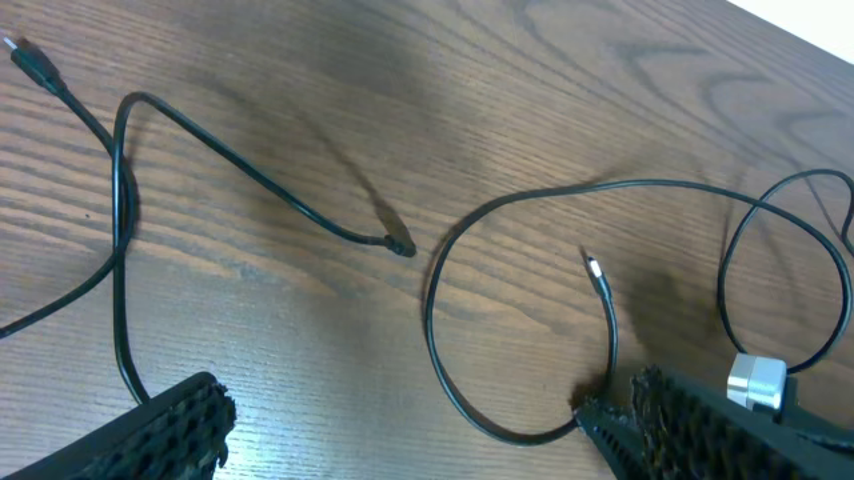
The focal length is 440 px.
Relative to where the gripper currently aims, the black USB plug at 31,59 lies 21.4 cm left and 5.8 cm up.
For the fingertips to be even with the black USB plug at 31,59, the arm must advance 17.8 cm.
